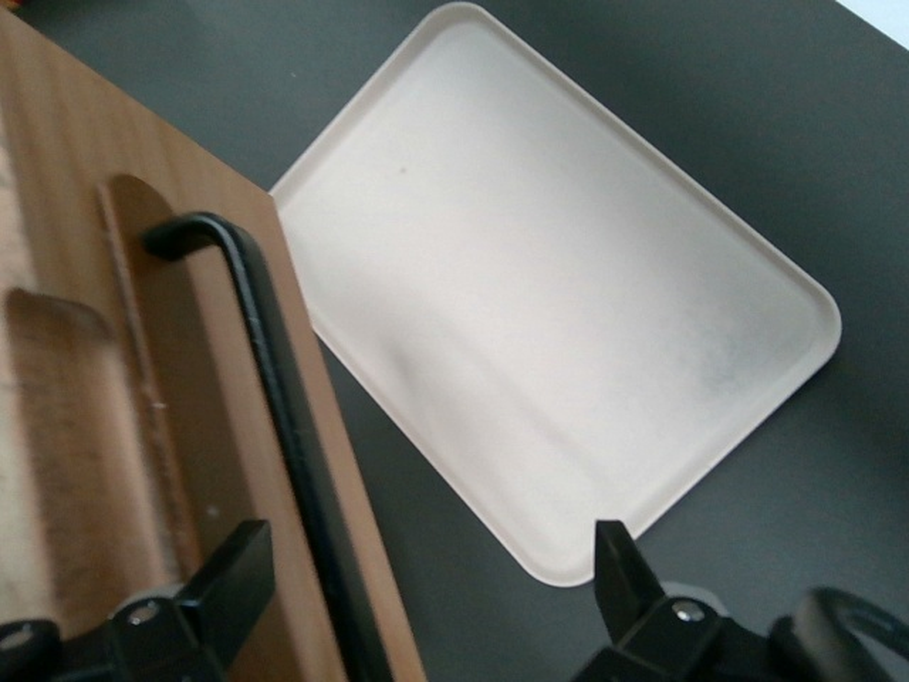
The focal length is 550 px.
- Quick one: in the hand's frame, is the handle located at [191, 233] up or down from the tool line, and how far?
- It's 8.4 cm up in the gripper's frame.
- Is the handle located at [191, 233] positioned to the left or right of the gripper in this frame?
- Pretty sure it's left.
